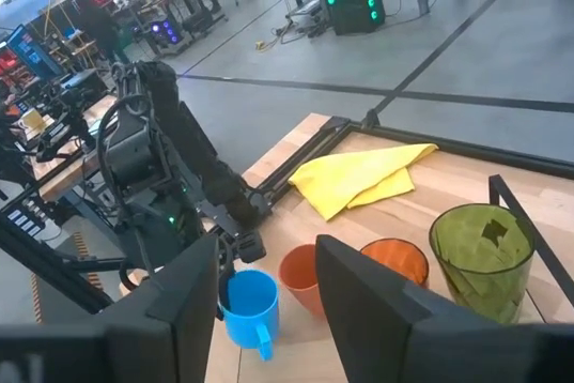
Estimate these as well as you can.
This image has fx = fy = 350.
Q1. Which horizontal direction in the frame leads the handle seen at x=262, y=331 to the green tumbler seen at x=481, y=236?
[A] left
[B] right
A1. B

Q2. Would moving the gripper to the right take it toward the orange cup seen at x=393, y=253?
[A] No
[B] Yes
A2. B

